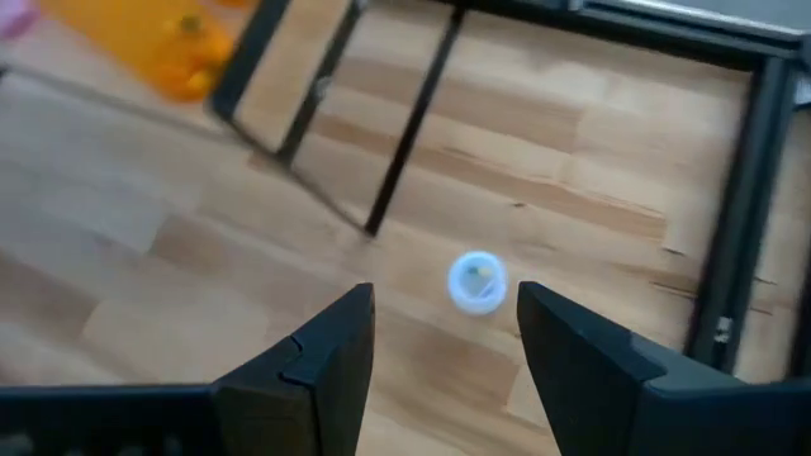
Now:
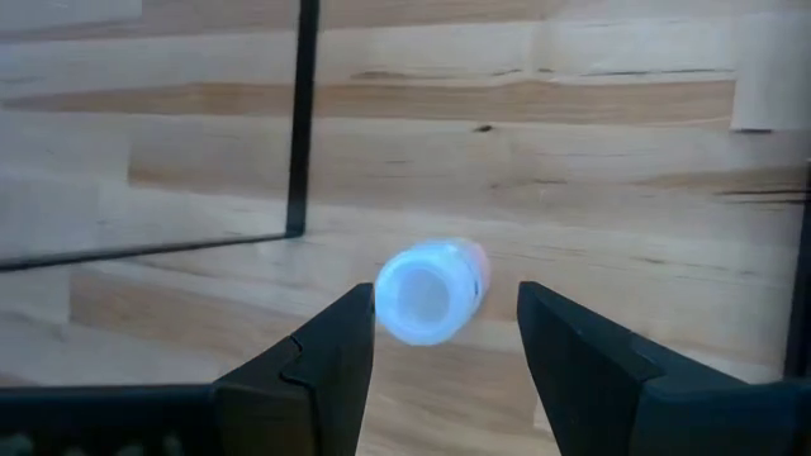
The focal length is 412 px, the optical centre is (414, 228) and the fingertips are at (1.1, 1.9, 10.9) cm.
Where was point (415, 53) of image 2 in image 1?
[485, 146]
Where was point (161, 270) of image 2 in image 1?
[247, 232]
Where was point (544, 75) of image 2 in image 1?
[563, 185]
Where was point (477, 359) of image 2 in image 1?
[478, 352]
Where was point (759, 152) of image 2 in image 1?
[675, 264]
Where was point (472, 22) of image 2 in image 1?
[527, 140]
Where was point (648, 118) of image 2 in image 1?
[617, 227]
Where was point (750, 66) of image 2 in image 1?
[677, 215]
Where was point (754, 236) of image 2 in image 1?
[665, 312]
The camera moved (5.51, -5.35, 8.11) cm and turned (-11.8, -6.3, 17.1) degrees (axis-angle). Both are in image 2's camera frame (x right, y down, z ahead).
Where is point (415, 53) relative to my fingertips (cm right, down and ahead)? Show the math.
Match in image 1: (485, 146)
Lens distortion: small
Without the rotation = (485, 146) rotated by (11.8, 6.3, -17.1) degrees = (495, 24)
Shift in x = 495 − 415 = 80 px
Pixels from centre = 495 − 414 = 81 px
Depth = (focal length × move right − pixels from centre × move ahead) ÷ shift = (412 × 5.51 − 81 × 8.11) ÷ 80 = (2270.12 − 656.91) ÷ 80 = 1613.21 ÷ 80 = 20.2 cm
Right of the camera = (x − centre x) × depth ÷ focal length = (415 − 414) × 20.2 ÷ 412 = 0.0 cm
Down from the camera = (y − centre y) × depth ÷ focal length = (53 − 228) × 20.2 ÷ 412 = -8.6 cm
From the fingertips = (right, down, depth) − fingertips = (0.0, -8.6, 20.2) − (1.1, 1.9, 10.9) = (-1.1, -10.5, 9.3) cm
Between the fingers? no
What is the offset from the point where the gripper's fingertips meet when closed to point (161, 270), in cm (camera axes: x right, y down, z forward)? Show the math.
Match in image 1: (247, 232)
Lens distortion: small
Without the rotation = (247, 232) rotated by (11.8, 6.3, -17.1) degrees = (292, 190)
Shift in x = 292 − 161 = 131 px
Pixels from centre = 292 − 414 = -122 px
Depth = (focal length × move right − pixels from centre × move ahead) ÷ shift = (412 × 5.51 − (-122) × 8.11) ÷ 131 = (2270.12 − (-989.42)) ÷ 131 = 3259.54 ÷ 131 = 24.9 cm
Right of the camera ≈ -15.5 cm
Down from the camera ≈ 2.6 cm
From the fingertips = (right, down, depth) − fingertips = (-15.5, 2.6, 24.9) − (1.1, 1.9, 10.9) = (-16.6, 0.7, 14.0) cm
Between the fingers? no
